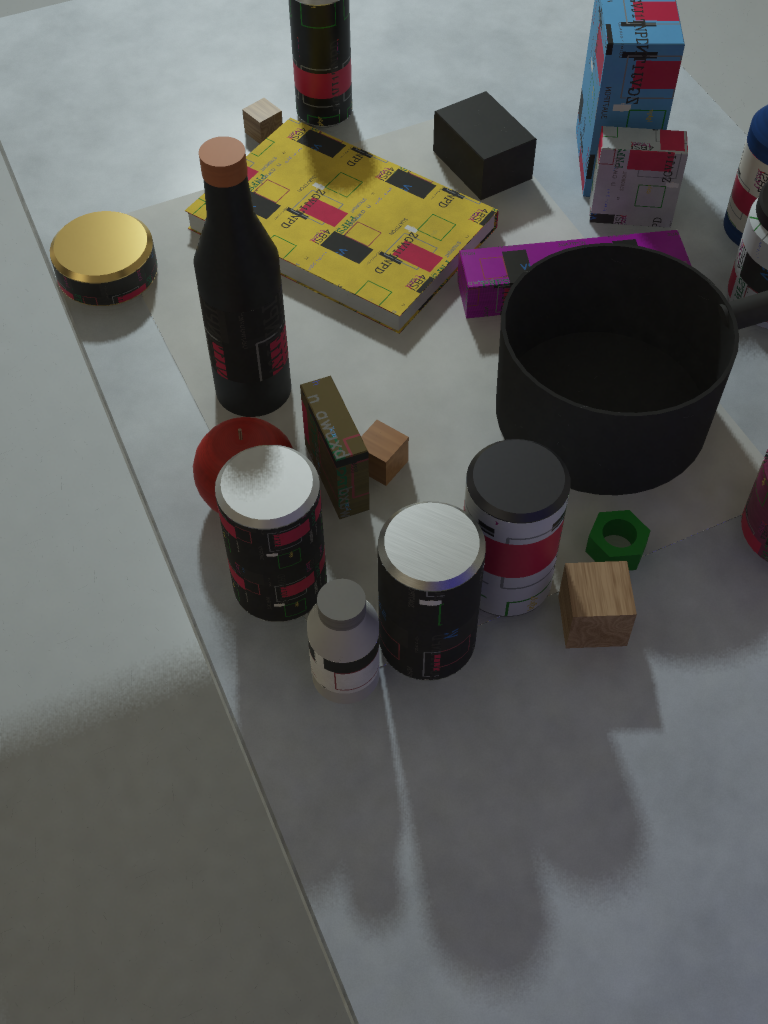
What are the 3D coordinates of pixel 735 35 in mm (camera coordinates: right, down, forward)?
(676, -916, 2434)

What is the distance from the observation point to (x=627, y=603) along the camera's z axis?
838mm

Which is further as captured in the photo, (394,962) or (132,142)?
(132,142)

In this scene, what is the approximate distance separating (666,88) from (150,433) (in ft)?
1.656

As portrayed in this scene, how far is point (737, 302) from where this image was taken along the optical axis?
36.29 inches

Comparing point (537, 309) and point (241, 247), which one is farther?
point (537, 309)

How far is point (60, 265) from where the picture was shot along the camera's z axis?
1.034 meters

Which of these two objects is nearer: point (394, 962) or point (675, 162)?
point (394, 962)

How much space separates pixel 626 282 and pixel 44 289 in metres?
1.306

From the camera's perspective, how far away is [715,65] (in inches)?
93.71

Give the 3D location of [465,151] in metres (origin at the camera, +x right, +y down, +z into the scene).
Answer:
(0.072, -0.317, 1.113)

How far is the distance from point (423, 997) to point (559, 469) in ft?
1.075

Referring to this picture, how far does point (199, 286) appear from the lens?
0.892 metres

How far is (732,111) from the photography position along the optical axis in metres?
2.301

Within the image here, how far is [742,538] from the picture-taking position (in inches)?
36.15

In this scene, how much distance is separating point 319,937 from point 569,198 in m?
0.682

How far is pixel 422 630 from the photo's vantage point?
79.3 cm

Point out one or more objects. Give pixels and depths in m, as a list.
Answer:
- box (484, 145): 1.102 m
